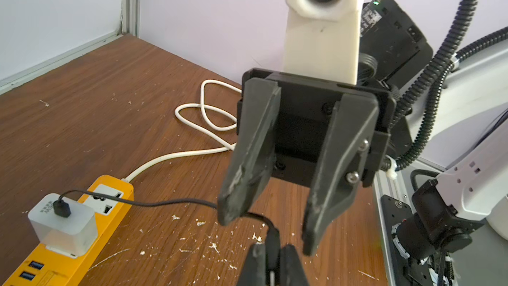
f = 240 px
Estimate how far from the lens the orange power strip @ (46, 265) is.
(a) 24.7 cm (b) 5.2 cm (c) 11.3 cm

a

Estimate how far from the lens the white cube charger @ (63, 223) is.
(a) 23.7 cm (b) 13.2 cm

a

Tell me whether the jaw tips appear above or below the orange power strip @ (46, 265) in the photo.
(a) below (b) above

b

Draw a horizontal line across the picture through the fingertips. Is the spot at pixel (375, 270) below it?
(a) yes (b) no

a

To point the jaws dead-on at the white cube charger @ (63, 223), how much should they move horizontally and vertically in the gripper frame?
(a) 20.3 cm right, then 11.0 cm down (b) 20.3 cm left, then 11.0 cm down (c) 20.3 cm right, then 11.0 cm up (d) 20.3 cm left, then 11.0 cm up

b

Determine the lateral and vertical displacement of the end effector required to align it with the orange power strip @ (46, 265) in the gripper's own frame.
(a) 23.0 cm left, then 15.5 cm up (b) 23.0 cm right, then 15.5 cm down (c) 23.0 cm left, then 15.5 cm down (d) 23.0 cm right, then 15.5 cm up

c

